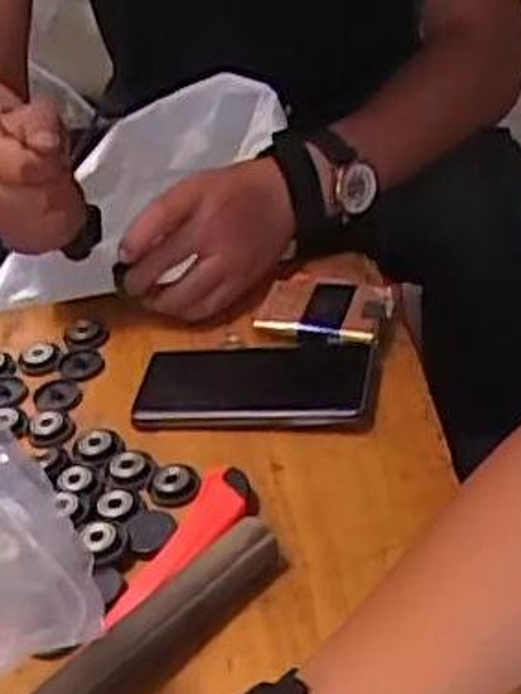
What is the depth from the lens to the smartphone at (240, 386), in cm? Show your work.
Opposite edges: (137, 389), (377, 386)
Actual size across the line of sight ~ 16.0 cm
Size in the image = sqrt((377 - 137)**2 + (389 - 386)**2) = 240 px
Focal length ~ 1030 px
Distance = focal length * actual size / size in the image = 1030 * 16.0 / 240 = 68.7 cm
